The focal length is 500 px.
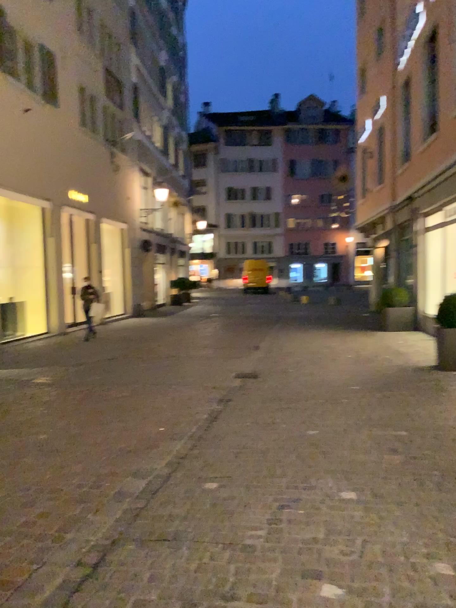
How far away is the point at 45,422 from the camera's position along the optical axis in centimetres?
474

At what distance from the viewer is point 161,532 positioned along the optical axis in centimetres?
272

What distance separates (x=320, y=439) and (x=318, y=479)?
2.67ft

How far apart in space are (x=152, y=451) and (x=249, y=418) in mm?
1174

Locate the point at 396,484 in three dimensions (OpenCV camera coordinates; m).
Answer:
(1.06, 1.17, 3.16)

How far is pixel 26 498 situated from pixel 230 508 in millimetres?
1298

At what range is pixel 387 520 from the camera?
271 centimetres

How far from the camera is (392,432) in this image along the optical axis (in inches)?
163

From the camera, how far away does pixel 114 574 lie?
233cm

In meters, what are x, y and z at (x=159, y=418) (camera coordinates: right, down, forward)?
(-0.67, 1.18, 4.94)

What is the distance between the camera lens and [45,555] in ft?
8.27

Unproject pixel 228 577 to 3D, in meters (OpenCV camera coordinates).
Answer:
(0.00, 1.25, 2.26)

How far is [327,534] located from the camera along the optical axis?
260cm

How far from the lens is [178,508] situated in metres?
3.01

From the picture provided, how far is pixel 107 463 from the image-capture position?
3.76m
